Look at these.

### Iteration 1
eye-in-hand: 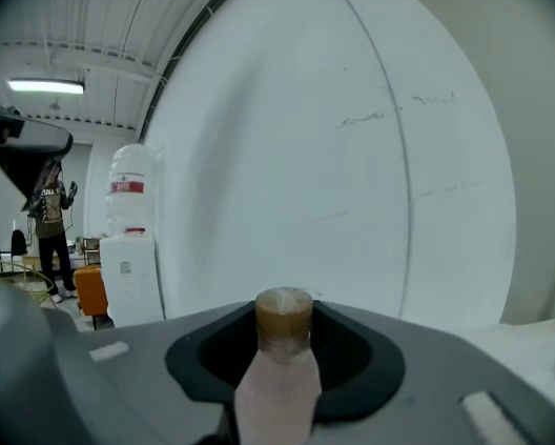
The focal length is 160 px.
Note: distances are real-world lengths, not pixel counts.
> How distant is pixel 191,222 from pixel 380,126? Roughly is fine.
about 424 mm
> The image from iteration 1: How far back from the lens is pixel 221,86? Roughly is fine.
about 323 mm
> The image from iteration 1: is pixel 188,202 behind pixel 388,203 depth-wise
yes

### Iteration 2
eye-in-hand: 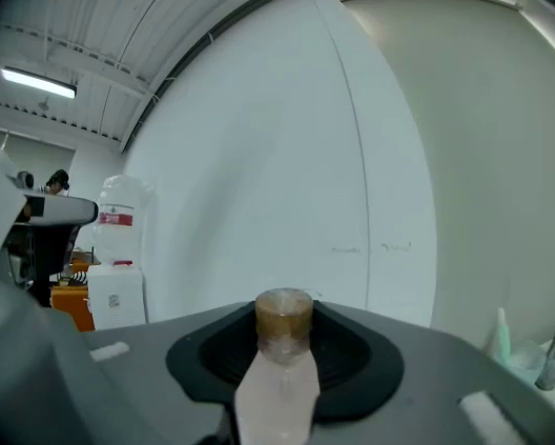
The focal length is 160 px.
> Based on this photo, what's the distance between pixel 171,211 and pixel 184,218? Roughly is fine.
about 119 mm
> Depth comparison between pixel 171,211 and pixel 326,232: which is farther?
pixel 171,211
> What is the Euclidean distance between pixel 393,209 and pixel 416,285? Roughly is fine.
about 113 mm
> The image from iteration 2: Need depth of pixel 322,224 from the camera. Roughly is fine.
about 248 mm
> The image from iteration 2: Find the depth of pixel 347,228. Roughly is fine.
about 227 mm
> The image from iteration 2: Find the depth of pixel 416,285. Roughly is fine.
about 166 mm
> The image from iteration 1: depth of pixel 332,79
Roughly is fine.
about 146 mm
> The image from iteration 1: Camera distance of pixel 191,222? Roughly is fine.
about 385 mm
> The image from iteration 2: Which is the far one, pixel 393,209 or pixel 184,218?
pixel 184,218
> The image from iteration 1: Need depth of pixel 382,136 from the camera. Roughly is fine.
about 120 mm
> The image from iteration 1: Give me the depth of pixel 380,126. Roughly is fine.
about 121 mm
